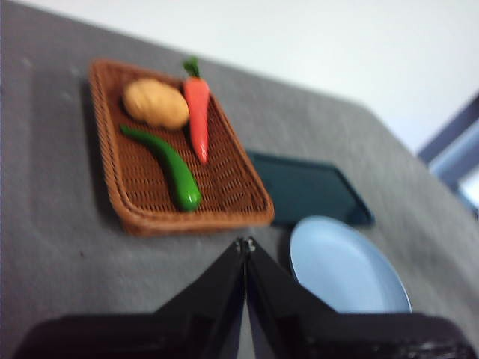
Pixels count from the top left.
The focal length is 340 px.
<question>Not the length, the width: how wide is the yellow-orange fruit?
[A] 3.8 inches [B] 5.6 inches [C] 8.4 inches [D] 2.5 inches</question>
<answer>D</answer>
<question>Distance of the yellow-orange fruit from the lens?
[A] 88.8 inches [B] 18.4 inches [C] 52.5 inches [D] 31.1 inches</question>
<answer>B</answer>
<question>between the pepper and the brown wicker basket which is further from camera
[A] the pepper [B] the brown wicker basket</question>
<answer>A</answer>
